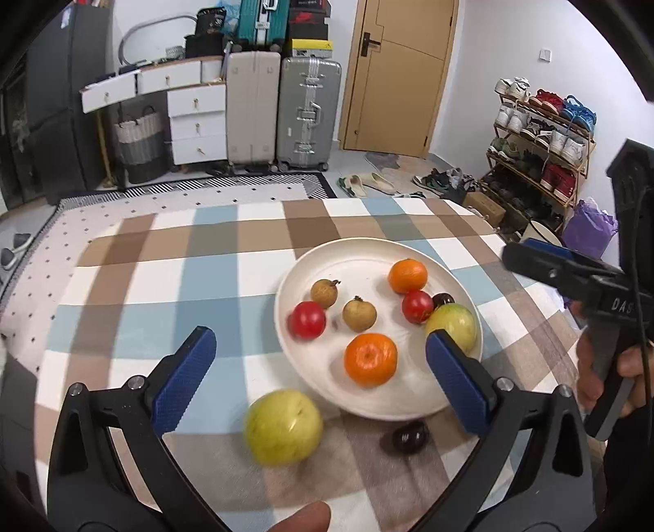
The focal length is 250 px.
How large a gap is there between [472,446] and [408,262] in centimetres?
19.2

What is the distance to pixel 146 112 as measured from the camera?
1321 mm

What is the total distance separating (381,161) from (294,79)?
103.5cm

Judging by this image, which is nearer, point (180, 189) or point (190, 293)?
point (190, 293)

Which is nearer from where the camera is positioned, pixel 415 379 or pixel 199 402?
pixel 199 402

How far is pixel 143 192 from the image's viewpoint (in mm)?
1210

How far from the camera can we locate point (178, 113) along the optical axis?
3.588ft

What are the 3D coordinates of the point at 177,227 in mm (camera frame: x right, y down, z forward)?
(-195, -39, 304)

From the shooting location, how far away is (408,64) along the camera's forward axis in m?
1.55

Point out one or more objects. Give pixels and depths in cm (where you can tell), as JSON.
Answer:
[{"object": "green fruit", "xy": [452, 325]}, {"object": "shoe rack", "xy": [540, 143]}, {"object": "dark plum", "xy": [410, 437], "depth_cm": 13.2}, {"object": "white plate", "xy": [368, 254], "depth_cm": 28.6}]

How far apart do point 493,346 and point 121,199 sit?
1.73 meters

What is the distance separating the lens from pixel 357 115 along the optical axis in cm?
184.4

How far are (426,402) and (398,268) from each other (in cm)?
13.3

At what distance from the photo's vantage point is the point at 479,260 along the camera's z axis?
328mm

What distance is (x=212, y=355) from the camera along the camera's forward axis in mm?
102

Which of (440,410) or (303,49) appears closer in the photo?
(440,410)

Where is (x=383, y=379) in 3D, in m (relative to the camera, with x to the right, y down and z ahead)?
(0.046, 0.090, 0.164)

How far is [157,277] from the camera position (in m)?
0.24
